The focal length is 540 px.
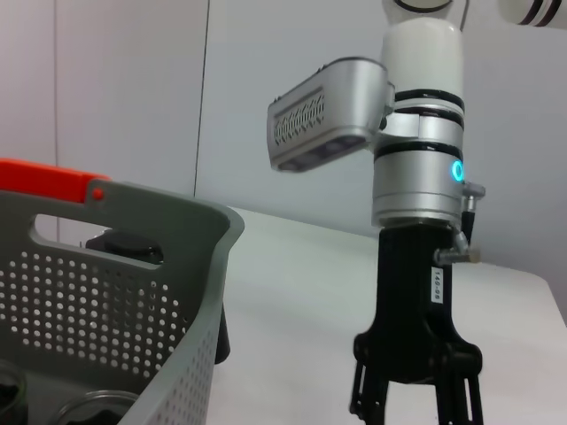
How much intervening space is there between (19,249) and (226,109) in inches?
20.78

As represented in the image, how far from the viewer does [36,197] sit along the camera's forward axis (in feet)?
1.365

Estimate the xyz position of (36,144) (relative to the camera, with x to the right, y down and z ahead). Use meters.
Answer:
(-0.236, -0.070, 0.535)

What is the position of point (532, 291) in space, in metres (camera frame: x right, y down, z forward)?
(0.362, 0.107, 0.772)

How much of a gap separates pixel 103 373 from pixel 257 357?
0.153m

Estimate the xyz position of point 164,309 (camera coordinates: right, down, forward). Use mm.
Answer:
(-88, 73, 423)

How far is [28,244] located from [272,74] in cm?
53.6

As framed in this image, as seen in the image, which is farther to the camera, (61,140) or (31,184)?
(61,140)

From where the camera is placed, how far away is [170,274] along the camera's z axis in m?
0.410

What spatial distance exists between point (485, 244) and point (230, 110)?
46.5cm

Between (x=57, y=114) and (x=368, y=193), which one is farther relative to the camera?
(x=368, y=193)

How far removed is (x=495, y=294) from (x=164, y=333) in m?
0.504

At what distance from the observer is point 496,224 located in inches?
33.39

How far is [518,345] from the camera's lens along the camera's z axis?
2.063ft

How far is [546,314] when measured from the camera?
0.712 m

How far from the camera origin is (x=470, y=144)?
0.820m

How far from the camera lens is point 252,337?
0.569 meters

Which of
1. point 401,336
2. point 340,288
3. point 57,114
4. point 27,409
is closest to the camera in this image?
point 401,336

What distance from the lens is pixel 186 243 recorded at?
15.70 inches

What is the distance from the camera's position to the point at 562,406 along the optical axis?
0.530 metres

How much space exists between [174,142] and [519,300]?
55.1 centimetres

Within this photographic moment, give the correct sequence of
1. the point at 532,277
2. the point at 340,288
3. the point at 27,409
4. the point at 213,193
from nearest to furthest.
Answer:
the point at 27,409, the point at 340,288, the point at 532,277, the point at 213,193

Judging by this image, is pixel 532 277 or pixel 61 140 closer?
pixel 61 140
